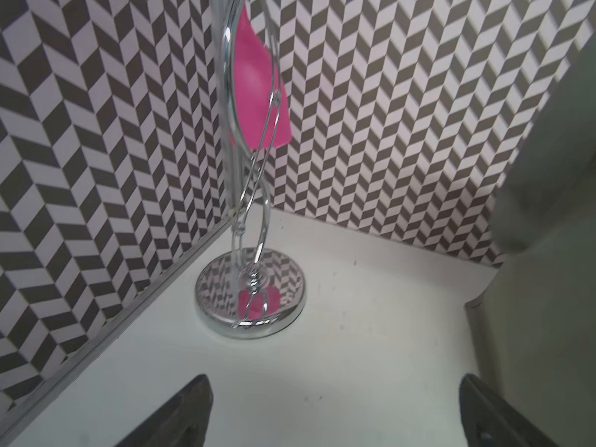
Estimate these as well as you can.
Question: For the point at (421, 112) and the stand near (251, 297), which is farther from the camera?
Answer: Between the point at (421, 112) and the stand near (251, 297), the object deeper in the scene is the point at (421, 112).

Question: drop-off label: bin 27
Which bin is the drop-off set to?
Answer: Bin 27

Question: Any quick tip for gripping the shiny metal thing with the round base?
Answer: Grip the wire frame gently, keep it upright

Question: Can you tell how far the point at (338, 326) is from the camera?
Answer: Relative to the camera, the point at (338, 326) sits at a depth of 33.9 cm.

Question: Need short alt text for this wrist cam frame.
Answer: Chrome wire stand in a patterned corner

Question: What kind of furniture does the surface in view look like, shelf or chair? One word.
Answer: Shelf

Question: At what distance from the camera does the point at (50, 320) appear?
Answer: The range from the camera to the point at (50, 320) is 30.1 cm.

